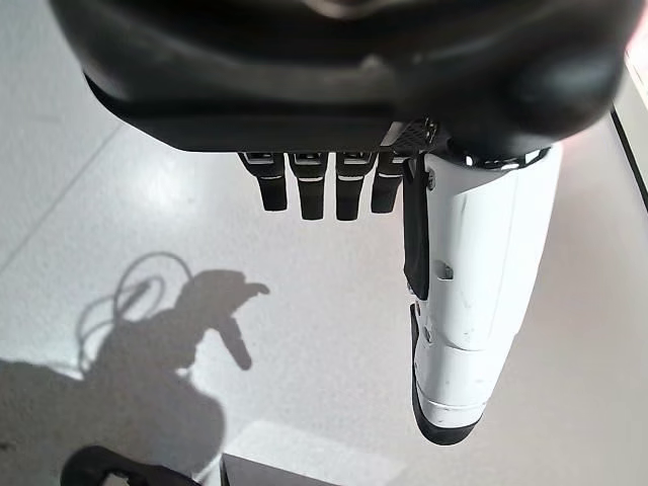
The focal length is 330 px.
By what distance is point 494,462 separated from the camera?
66.0cm

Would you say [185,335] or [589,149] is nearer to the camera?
[185,335]

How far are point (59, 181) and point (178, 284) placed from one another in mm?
234

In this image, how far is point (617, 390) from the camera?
891mm

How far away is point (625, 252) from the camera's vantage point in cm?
113.3

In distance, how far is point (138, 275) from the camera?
0.492m

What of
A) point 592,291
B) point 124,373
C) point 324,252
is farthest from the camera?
point 592,291

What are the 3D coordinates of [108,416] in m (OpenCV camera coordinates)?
(-0.293, 0.234, 0.425)

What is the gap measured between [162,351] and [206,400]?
94mm

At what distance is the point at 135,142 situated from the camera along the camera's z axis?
56.0cm

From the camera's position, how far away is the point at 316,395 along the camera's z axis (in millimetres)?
541

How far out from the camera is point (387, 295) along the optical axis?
2.183 ft

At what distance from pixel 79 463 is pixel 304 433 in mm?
291

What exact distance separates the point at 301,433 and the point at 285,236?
32.8 cm

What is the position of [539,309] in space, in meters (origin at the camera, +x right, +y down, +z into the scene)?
(0.540, 0.189, 0.862)

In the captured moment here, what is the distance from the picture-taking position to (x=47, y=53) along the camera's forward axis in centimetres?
54.9

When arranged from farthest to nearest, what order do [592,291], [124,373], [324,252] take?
[592,291] → [324,252] → [124,373]

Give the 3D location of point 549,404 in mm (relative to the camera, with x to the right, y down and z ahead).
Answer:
(510, 396, 774)

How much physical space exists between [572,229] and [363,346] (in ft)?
2.810

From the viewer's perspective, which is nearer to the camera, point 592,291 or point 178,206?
point 178,206

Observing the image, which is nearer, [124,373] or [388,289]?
[124,373]

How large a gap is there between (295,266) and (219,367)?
0.205m

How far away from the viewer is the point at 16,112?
500 millimetres
